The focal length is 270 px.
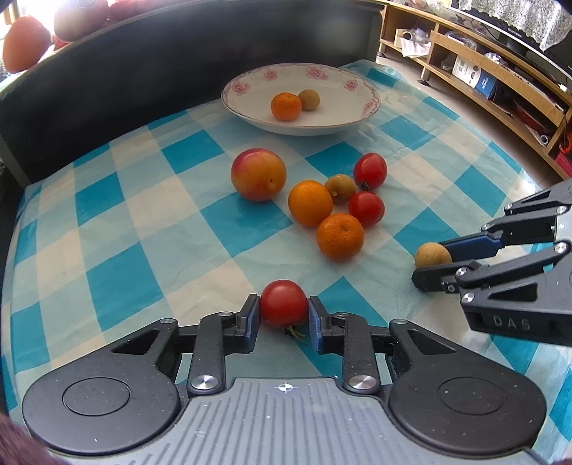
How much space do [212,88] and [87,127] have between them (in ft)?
0.593

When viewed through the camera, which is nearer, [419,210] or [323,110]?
[419,210]

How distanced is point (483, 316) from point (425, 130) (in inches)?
10.72

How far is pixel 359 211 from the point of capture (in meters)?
0.195

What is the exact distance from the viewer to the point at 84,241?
0.188 meters

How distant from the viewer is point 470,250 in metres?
0.155

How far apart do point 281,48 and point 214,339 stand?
38.4 cm

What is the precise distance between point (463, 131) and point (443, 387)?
1.146 feet

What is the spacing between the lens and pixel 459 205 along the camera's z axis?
22.1 cm

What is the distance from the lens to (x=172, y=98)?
29.6 cm

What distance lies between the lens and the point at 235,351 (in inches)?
4.04

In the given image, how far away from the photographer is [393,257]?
19.2 centimetres

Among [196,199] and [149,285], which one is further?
[196,199]

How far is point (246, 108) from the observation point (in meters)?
0.283

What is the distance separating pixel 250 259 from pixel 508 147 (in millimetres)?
1215

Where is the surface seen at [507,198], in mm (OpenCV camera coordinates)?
(251, -48, 225)

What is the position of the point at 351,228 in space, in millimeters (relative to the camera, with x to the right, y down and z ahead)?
(43, -9, 176)

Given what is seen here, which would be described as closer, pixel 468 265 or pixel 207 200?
pixel 468 265

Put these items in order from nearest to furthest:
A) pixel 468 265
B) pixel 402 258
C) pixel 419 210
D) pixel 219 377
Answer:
1. pixel 219 377
2. pixel 468 265
3. pixel 402 258
4. pixel 419 210

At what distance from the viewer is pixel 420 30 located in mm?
931

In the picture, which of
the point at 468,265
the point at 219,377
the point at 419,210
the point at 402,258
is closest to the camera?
the point at 219,377

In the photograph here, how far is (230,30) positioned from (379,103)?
0.691ft

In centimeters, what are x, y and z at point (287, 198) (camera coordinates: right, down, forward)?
(0.0, -3.2, 20.0)
